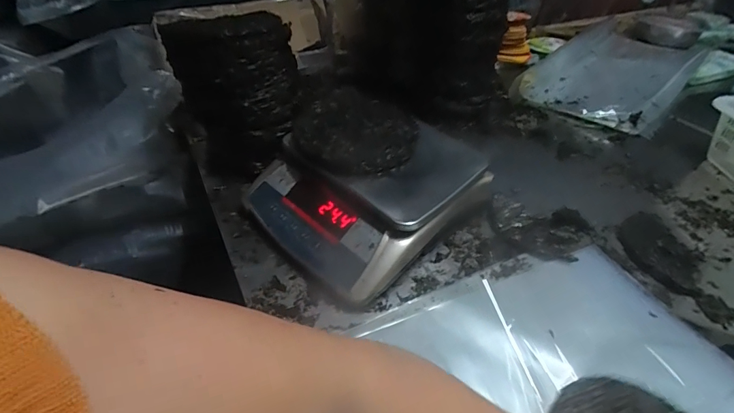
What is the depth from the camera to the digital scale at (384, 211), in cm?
63.9
